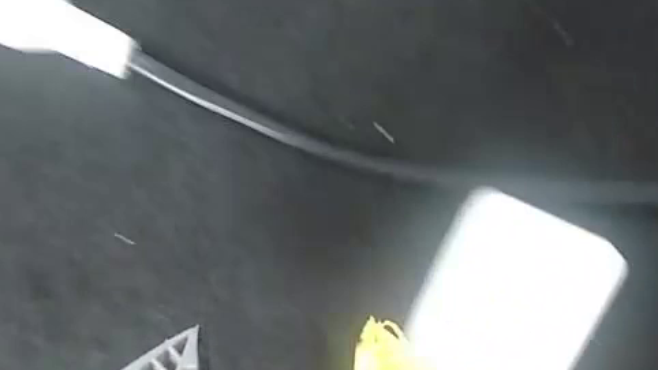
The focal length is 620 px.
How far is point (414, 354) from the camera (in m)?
0.12
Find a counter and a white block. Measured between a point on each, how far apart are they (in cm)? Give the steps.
Counter: at (53, 215), depth ≈ 15.7 cm
White block: at (516, 311), depth ≈ 14.5 cm
Offset in the image plane ≈ 11.4 cm
Depth offset = 15.7 − 14.5 = 1.2 cm
Straight-line distance = √(offset in the image plane² + depth offset²) = √(11.4² + 1.2²) = 11.5 cm
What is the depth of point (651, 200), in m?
0.14
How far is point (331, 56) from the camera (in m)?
0.14
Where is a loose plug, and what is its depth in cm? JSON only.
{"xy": [12, 3], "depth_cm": 14.6}
